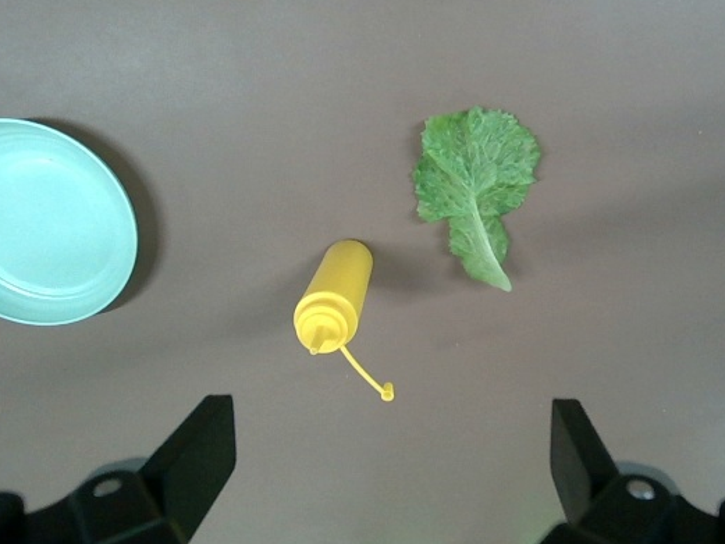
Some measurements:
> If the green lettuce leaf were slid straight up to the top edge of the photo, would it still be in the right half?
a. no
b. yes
b.
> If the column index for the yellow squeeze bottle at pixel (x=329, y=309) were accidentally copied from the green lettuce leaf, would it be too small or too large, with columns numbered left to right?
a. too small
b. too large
b.
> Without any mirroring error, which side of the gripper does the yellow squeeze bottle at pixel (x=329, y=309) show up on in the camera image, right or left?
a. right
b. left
b.
